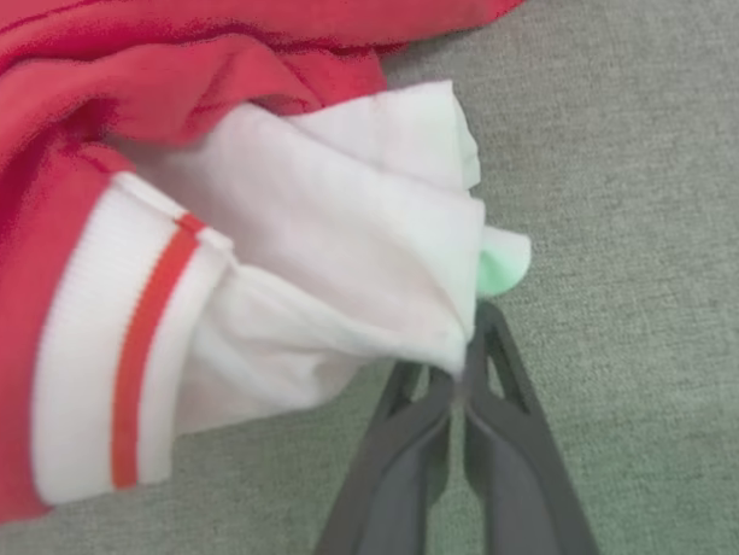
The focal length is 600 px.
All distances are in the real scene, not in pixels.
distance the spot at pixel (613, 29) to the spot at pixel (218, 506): 6.8 inches
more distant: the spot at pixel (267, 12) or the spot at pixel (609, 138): the spot at pixel (609, 138)
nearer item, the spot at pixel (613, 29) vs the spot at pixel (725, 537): the spot at pixel (725, 537)
